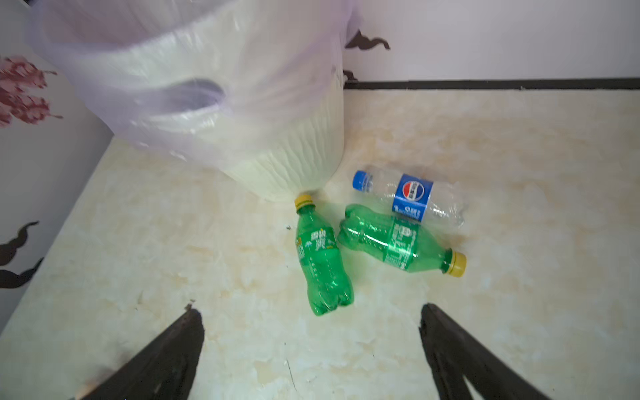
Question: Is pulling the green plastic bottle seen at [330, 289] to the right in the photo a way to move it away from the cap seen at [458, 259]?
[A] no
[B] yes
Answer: A

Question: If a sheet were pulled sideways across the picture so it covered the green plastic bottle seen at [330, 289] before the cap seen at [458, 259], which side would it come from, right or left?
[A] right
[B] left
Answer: B

